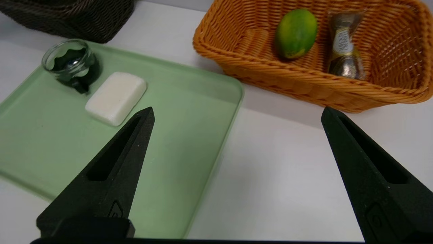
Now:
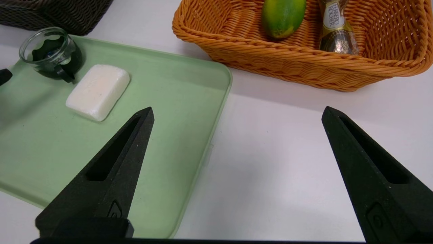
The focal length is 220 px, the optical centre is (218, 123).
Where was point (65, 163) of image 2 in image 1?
[80, 164]
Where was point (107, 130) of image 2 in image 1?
hidden
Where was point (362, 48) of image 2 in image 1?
[368, 73]
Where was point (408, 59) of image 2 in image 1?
[411, 87]
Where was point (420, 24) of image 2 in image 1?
[424, 56]
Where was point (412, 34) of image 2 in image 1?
[415, 64]
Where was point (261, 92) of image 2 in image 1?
[271, 108]
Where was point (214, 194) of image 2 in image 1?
[223, 203]
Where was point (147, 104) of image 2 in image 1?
[162, 112]
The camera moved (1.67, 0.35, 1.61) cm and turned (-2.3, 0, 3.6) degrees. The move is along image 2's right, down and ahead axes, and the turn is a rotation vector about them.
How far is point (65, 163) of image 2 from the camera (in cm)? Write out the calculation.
Same point in image 1: (80, 164)
Lens distortion: small
Corrected for the turn = (80, 164) rotated by (2.3, 0, -3.6) degrees = (84, 163)
Parallax in x = 84 − 65 = 19 px
Pixels from centre = 84 − 218 = -134 px
Depth = (focal length × move right − pixels from centre × move ahead) / parallax = (220 × 1.67 − (-134) × 1.61) / 19 = (367.4 − (-215.74)) / 19 = 583.14 / 19 = 30.7 cm
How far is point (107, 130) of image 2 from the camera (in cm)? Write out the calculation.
Same point in image 1: hidden, so can't triangulate
Depth ≈ 31.9 cm
